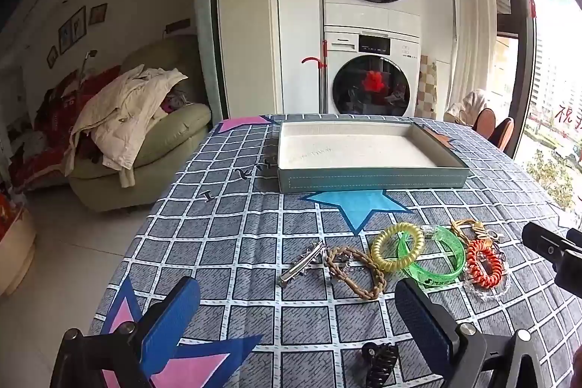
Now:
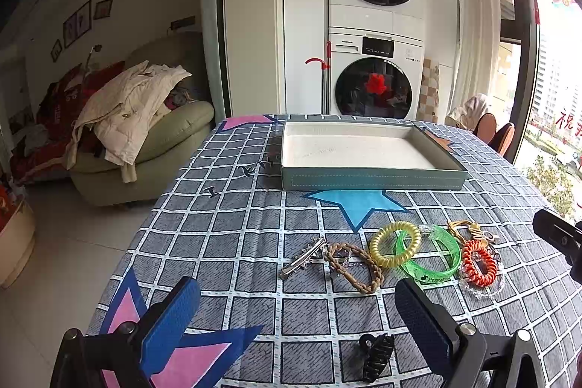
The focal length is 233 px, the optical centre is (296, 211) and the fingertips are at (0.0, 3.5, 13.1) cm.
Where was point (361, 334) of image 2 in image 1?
[364, 342]
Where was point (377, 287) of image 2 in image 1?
[379, 292]
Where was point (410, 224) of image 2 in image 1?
[412, 225]
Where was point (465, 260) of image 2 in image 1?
[469, 261]
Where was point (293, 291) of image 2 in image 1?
[293, 298]
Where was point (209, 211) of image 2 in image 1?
[205, 217]
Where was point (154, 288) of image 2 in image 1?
[151, 297]
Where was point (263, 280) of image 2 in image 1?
[261, 287]
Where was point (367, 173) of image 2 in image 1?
[367, 173]
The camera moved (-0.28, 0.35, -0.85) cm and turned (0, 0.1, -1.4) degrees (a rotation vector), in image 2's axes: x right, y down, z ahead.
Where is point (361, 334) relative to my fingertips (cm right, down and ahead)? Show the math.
Same point in image 1: (364, 342)
Lens distortion: too large to triangulate
Estimated depth ≈ 15.9 cm
Right of the camera ≈ 5.1 cm
Down from the camera ≈ 9.6 cm
Offset = (right, down, depth) - fingertips = (5.1, 9.6, 15.9) - (0.0, 3.5, 13.1) = (5.1, 6.1, 2.8) cm
Between the fingers? no
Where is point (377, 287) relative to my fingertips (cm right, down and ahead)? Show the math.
Same point in image 1: (379, 292)
Lens distortion: small
With the camera's turn undone = (379, 292) rotated by (0, -0.1, 1.4) degrees = (377, 294)
Parallax in y = 294 - 287 = 7 px, too small to triangulate
Estimated depth ≈ 18.5 cm
Right of the camera ≈ 7.0 cm
Down from the camera ≈ 6.5 cm
Offset = (right, down, depth) - fingertips = (7.0, 6.5, 18.5) - (0.0, 3.5, 13.1) = (7.0, 3.0, 5.4) cm
Between the fingers? no
